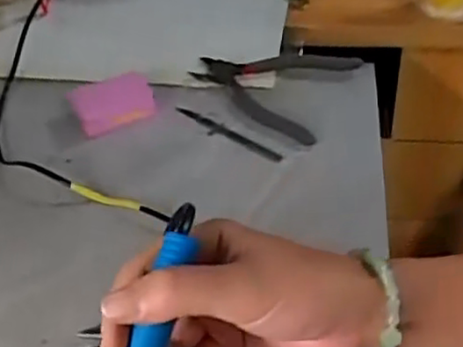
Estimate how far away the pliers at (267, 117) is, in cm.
70.2
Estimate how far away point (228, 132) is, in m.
0.652
